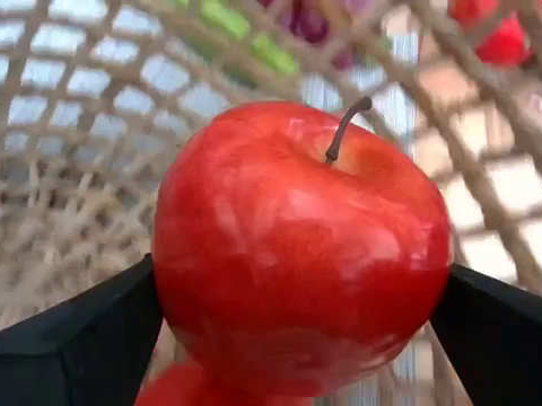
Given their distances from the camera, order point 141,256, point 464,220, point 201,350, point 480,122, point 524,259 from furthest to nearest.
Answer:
point 480,122 > point 464,220 > point 141,256 > point 524,259 > point 201,350

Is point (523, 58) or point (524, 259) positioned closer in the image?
point (524, 259)

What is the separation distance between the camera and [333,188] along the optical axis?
0.08 m

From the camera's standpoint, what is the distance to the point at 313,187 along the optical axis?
80mm

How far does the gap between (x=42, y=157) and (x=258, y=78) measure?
12.6cm

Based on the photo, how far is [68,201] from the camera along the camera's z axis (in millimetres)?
192

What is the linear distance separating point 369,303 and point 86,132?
0.629ft

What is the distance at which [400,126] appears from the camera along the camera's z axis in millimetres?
273

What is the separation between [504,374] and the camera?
0.248 ft

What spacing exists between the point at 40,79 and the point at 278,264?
22.4cm

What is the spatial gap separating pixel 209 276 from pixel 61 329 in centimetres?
3.0

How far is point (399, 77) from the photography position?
15.1 centimetres

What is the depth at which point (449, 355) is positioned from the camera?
9.3 cm

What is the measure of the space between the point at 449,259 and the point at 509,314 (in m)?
0.02

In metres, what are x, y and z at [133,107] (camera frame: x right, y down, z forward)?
(-0.080, -0.056, 0.213)

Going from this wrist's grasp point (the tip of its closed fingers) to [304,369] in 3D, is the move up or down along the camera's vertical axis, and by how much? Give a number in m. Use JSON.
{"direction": "down", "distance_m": 0.021}

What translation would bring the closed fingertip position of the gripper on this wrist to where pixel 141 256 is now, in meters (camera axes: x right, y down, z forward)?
(-0.074, 0.008, 0.076)

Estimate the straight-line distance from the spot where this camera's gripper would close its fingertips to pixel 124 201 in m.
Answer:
0.12

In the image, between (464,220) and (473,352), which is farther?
(464,220)

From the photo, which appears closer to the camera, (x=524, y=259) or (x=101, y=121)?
(x=524, y=259)

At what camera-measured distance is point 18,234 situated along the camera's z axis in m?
0.18

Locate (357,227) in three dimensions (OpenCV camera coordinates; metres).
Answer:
(0.018, 0.005, 0.077)

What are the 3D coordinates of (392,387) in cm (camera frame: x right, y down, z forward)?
(5.6, 8.5, 16.8)

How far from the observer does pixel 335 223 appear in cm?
7.7

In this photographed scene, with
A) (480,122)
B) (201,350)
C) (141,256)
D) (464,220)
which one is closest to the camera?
(201,350)

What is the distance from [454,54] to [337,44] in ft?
0.16

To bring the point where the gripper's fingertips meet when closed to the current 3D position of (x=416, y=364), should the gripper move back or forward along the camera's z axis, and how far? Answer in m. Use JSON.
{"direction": "forward", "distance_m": 0.053}
